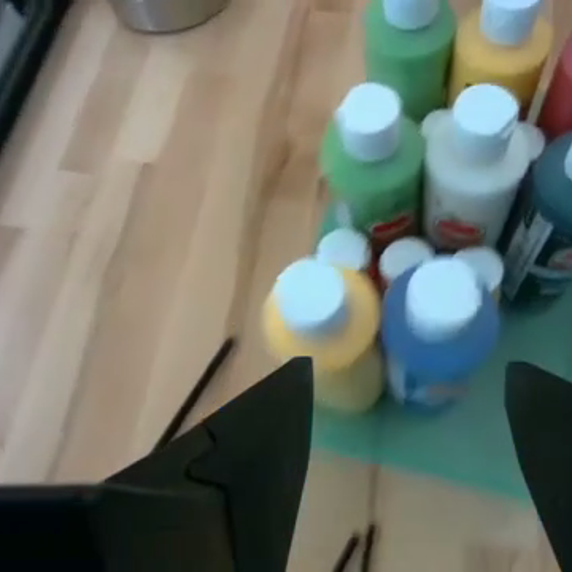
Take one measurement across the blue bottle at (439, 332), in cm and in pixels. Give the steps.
Actual size ≈ 4.8 cm
Edges: (382, 341), (498, 324)
Size in pixels = √((498 - 382)² + (341 - 324)²) = 117 px
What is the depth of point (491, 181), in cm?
23.5
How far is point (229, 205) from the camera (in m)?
0.398
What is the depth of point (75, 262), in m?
0.389
